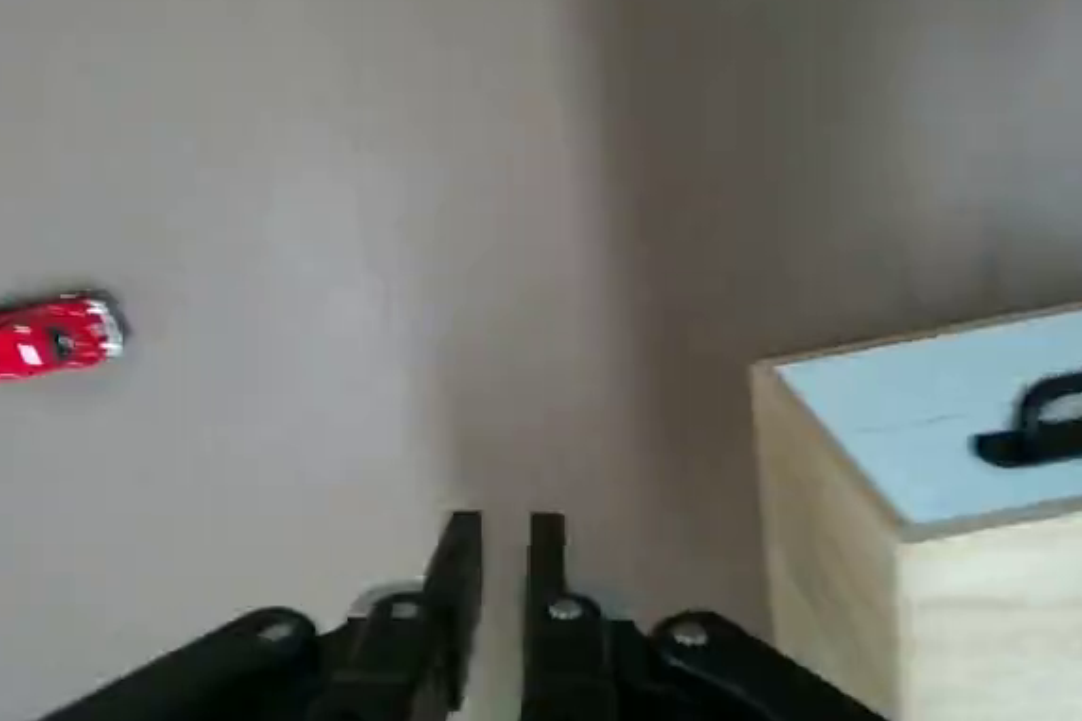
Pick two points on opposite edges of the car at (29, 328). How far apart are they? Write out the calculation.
Actual size ~ 4.9 cm
Edge pixels: (25, 301), (38, 375)
Size in pixels = sqrt((38 - 25)**2 + (375 - 301)**2) = 75 px
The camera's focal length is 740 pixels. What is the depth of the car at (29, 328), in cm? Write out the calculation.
Distance = focal length * actual size / size in pixels = 740 * 4.9 / 75 = 48.3 cm
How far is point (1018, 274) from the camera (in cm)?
48.6
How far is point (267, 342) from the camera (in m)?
0.48
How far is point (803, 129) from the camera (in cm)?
45.1
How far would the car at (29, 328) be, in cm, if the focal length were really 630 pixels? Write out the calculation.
Distance = focal length * actual size / size in pixels = 630 * 4.9 / 75 = 41.2 cm
